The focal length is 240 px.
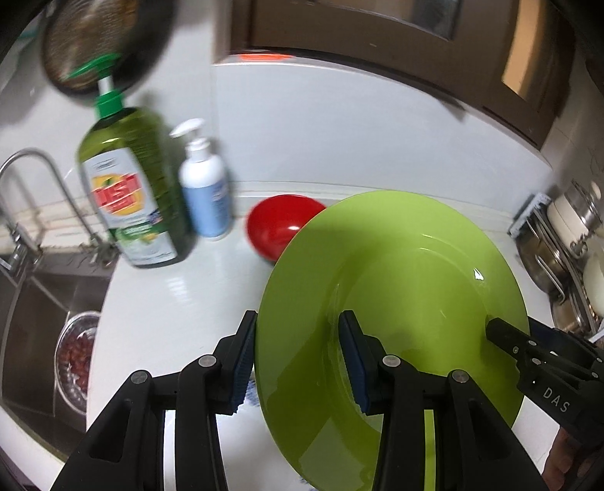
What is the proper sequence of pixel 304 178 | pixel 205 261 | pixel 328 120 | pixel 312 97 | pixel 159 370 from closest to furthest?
1. pixel 159 370
2. pixel 312 97
3. pixel 328 120
4. pixel 205 261
5. pixel 304 178

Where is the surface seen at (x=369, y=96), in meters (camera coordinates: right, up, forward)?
(0.088, 0.196, 0.259)

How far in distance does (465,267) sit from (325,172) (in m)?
0.253

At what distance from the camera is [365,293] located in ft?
0.460

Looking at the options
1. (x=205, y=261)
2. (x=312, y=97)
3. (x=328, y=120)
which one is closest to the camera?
(x=312, y=97)

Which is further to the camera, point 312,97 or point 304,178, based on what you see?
point 304,178

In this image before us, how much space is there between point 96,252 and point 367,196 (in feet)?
1.300

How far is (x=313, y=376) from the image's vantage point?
102mm

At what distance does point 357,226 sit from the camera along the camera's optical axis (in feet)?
0.488

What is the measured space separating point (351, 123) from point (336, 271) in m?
0.246

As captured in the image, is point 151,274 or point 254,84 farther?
point 151,274

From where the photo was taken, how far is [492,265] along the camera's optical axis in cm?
15.2

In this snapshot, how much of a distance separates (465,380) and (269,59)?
0.338 meters

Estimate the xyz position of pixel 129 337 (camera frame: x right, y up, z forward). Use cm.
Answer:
(-22.5, -11.7, 23.2)

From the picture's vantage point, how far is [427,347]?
132mm

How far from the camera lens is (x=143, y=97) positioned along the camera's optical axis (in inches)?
8.41

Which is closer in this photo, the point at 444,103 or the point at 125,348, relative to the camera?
the point at 125,348

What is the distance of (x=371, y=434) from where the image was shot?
0.095m

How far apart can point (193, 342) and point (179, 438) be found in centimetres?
24.0

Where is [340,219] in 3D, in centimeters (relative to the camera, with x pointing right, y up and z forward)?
(2.4, 1.6, 14.6)

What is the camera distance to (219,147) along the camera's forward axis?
30.1 centimetres

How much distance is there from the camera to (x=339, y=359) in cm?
11.3

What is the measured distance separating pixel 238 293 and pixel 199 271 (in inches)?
2.68
